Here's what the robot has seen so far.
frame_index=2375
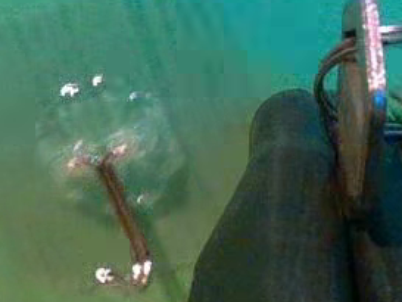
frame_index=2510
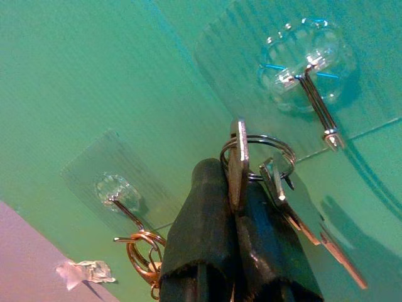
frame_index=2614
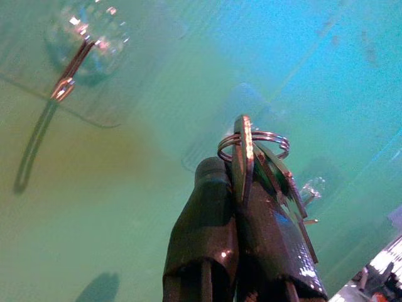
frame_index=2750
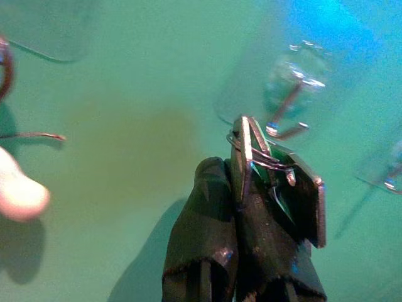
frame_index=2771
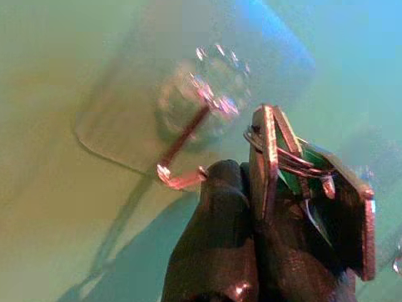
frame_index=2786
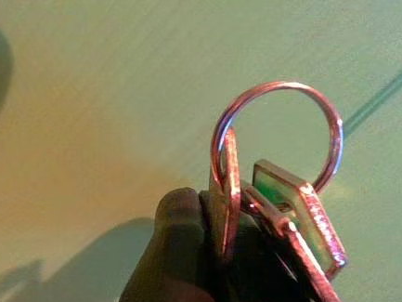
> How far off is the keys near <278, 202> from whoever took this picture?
Roughly 3.0 in
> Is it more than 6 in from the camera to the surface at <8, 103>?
No
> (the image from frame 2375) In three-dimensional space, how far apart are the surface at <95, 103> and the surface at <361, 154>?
Roughly 2.9 in
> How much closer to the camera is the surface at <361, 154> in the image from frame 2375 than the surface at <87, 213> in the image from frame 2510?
4.9 in
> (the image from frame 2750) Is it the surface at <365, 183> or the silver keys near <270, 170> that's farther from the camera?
The surface at <365, 183>
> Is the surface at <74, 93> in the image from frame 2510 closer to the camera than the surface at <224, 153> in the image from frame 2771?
No
